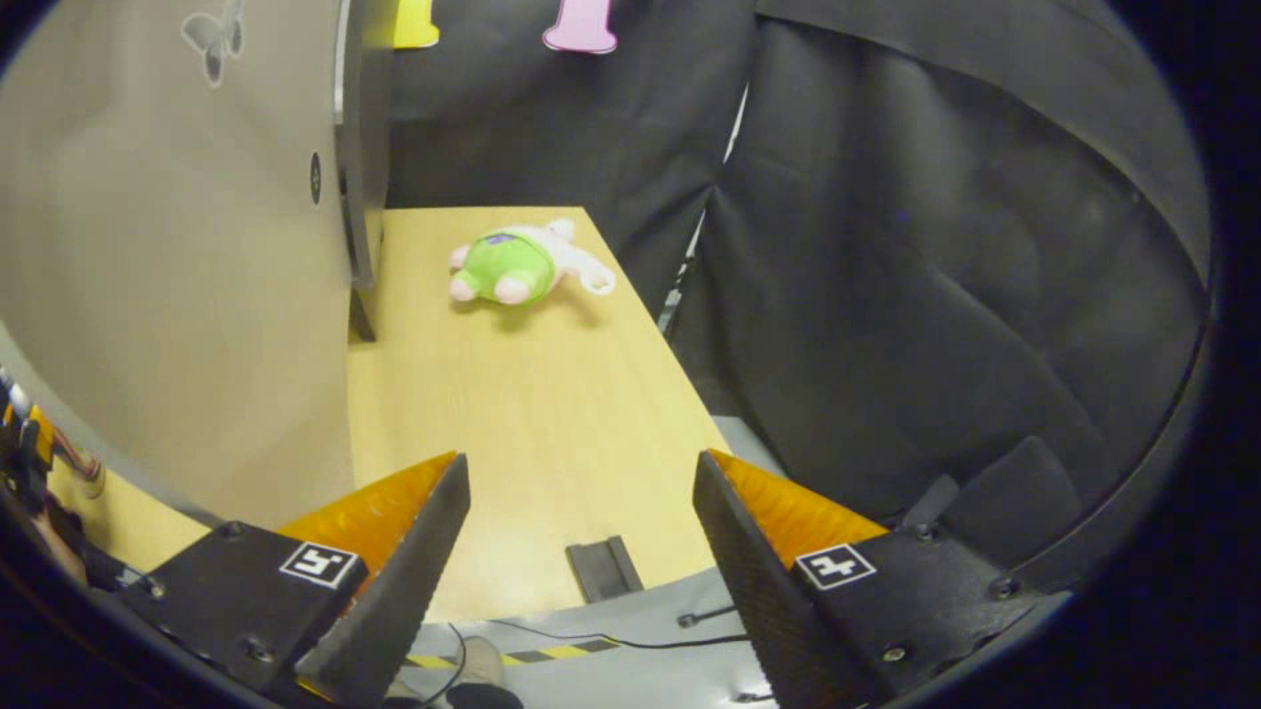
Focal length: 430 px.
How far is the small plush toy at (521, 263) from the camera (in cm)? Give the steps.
Actual size ≈ 19.5 cm
Opposite edges: (455, 272), (591, 255)
Size in the image = sqrt((591 - 455)^2 + (272 - 255)^2) = 137 px
Depth = focal length * actual size / size in the image = 430 * 19.5 / 137 = 61.2 cm
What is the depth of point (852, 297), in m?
0.73
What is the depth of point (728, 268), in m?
1.01
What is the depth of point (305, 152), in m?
0.25
